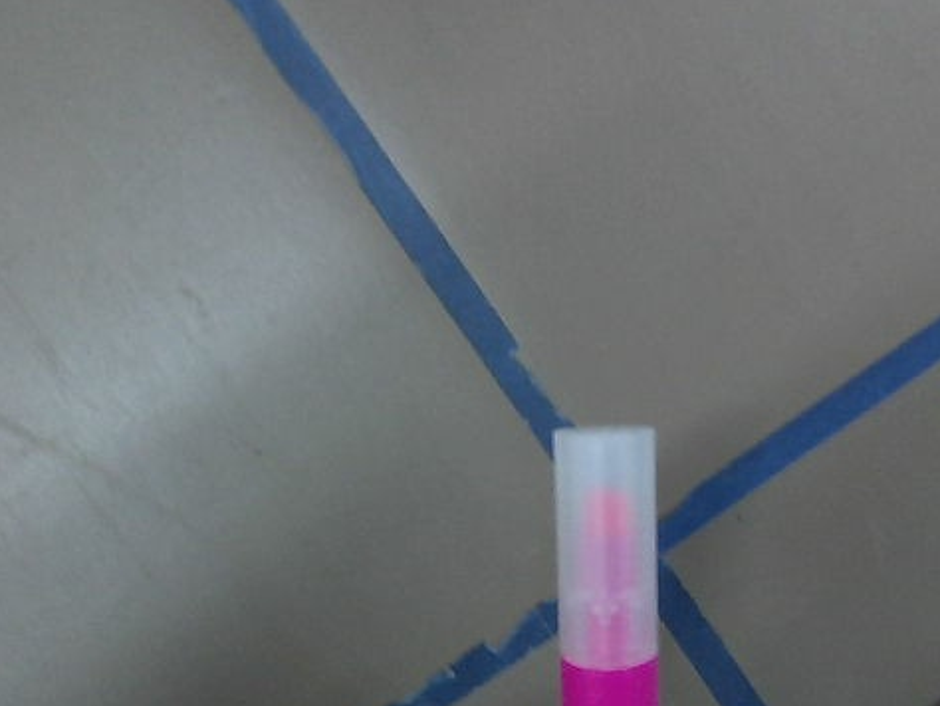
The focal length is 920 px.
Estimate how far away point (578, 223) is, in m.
0.236
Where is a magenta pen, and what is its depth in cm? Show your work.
Location: (603, 467)
Opposite edges: (561, 689), (656, 686)
Size in the image = √((656 - 561)² + (689 - 686)²) = 95 px
Real size ≈ 1.6 cm
Depth = focal length × real size / size in the image = 920 × 1.6 / 95 = 15.5 cm
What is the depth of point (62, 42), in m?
0.222
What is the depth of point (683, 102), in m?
0.236
